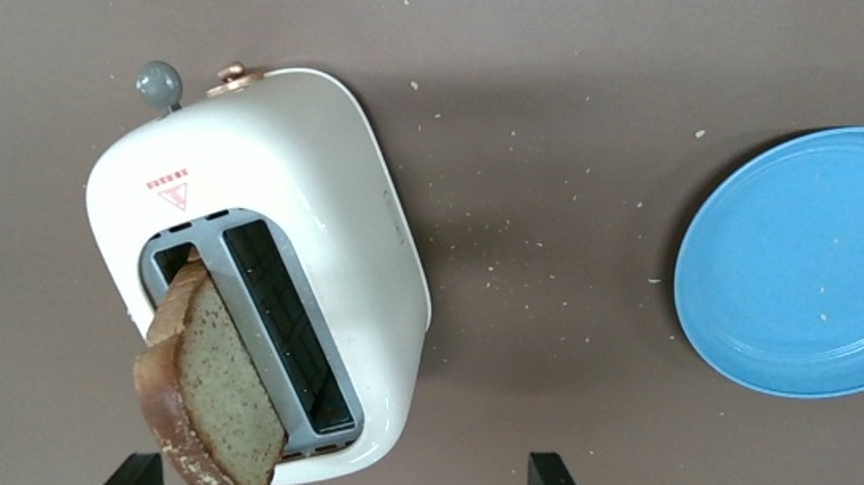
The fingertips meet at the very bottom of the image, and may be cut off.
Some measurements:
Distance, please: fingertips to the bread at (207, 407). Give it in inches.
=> Around 5.6in
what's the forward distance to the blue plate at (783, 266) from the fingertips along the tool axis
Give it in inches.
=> Around 10.7in
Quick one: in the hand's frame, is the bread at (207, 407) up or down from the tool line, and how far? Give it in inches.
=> Down 1.2in
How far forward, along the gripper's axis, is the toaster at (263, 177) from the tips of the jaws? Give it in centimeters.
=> Around 13.9cm
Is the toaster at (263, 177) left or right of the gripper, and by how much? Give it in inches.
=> Left 1.9in
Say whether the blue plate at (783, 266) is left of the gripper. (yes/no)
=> No
